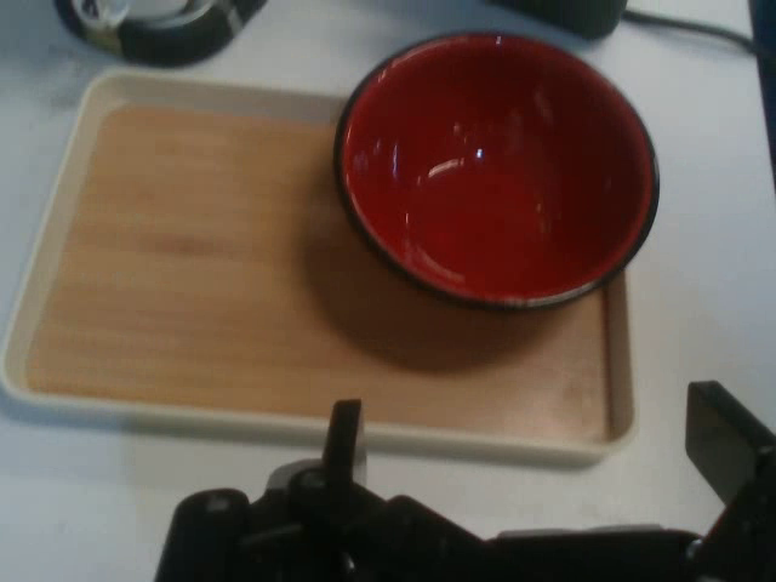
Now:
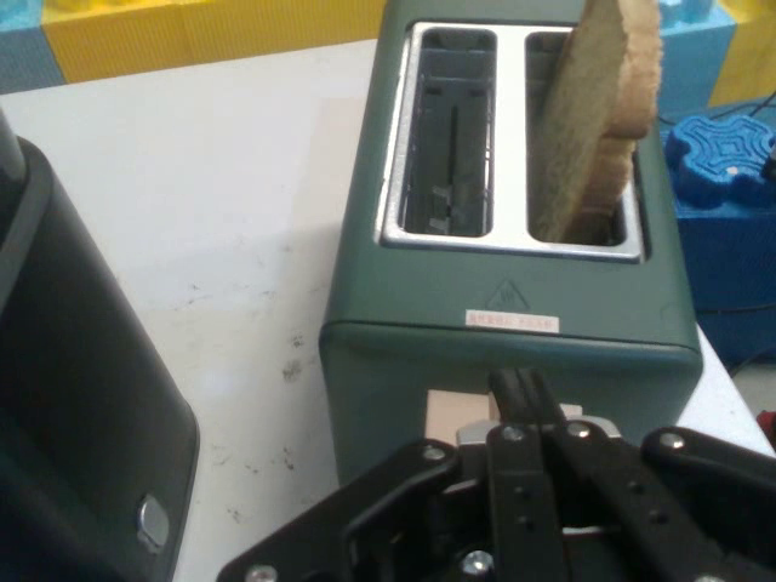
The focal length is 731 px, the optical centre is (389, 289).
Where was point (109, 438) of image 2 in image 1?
out of view
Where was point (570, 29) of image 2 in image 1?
out of view
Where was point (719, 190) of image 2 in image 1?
out of view
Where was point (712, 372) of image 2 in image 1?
out of view
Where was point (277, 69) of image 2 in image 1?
out of view
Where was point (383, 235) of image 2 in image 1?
out of view
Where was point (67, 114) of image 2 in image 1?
out of view
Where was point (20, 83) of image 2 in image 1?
out of view
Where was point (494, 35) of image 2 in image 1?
out of view
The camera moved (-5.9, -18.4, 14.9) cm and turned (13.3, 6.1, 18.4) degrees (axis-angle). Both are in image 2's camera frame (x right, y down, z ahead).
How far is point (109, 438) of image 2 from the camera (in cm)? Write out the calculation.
Same point in image 1: out of view, so can't triangulate
Estimated depth ≈ 28.2 cm
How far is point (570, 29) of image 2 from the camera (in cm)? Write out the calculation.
Same point in image 1: out of view, so can't triangulate
Estimated depth ≈ 34.2 cm
